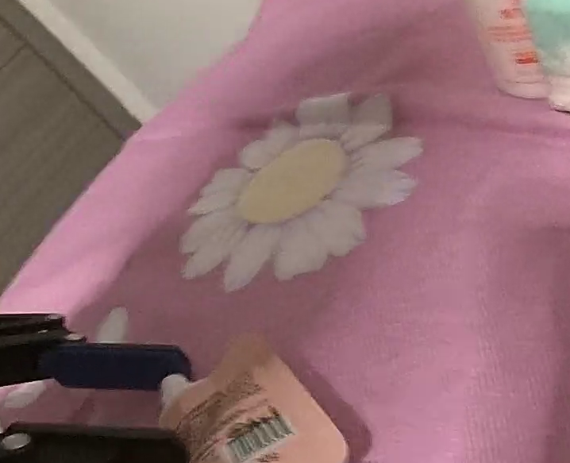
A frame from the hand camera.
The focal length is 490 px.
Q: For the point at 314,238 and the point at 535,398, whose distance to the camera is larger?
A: The point at 314,238.
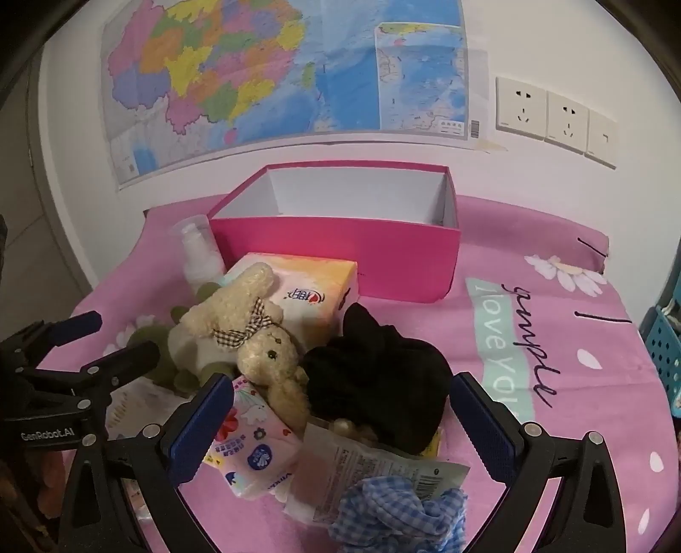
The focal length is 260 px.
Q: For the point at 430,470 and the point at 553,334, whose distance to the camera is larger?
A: The point at 553,334.
